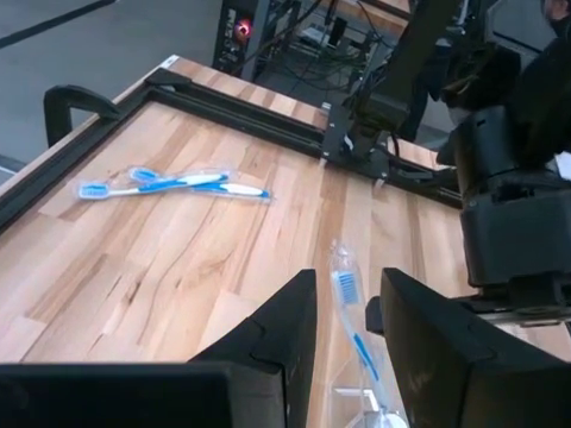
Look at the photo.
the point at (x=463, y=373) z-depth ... 58 mm
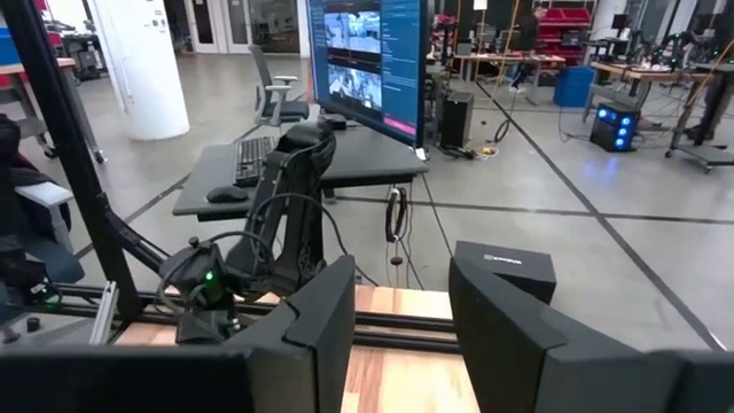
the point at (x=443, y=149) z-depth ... 4268 mm
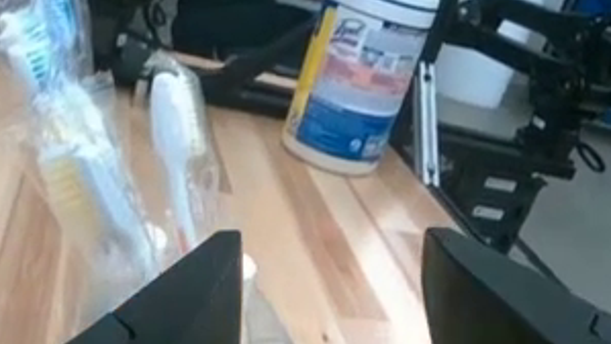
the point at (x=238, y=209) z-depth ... 542 mm
